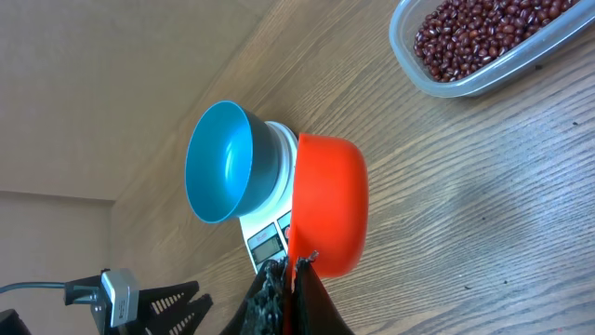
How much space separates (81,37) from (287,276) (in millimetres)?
605

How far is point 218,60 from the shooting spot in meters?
0.618

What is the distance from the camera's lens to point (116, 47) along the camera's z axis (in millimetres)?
535

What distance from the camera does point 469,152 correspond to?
289 mm

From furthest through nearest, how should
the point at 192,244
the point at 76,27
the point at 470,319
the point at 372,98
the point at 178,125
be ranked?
the point at 178,125 > the point at 192,244 > the point at 76,27 > the point at 372,98 > the point at 470,319

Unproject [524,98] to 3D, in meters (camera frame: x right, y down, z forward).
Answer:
(0.203, -0.060, 0.265)

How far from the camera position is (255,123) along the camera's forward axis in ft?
1.250

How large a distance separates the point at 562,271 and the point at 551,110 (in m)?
0.130

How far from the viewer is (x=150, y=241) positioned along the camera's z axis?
2.480 ft

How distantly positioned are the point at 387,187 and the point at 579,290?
17.4 centimetres

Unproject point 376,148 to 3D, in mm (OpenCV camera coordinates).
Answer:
(96, -21, 359)

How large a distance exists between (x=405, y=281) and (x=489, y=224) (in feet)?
0.328

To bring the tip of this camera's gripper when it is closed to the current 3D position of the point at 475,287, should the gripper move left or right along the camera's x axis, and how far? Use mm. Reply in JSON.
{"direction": "right", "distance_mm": 163}

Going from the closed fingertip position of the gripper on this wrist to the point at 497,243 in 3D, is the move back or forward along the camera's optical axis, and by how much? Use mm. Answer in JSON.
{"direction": "forward", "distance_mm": 168}

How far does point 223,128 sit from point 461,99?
1.045 ft

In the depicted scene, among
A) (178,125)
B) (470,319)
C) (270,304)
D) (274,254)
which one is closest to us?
(270,304)

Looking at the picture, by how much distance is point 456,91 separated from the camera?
0.240 metres

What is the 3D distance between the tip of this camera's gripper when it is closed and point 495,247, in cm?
24.7

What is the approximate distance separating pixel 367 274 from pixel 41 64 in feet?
2.069

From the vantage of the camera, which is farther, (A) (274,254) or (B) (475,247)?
(A) (274,254)

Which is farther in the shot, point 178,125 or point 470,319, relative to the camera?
point 178,125

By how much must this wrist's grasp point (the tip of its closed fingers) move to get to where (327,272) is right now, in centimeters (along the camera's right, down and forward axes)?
(1.2, 0.5, 1.8)

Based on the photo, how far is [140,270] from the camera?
2.525ft

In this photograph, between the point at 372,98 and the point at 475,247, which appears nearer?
the point at 475,247

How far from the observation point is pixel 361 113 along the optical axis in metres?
0.380

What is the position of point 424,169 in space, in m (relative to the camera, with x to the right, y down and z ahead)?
(0.136, 0.004, 0.317)

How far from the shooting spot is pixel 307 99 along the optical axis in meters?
0.449
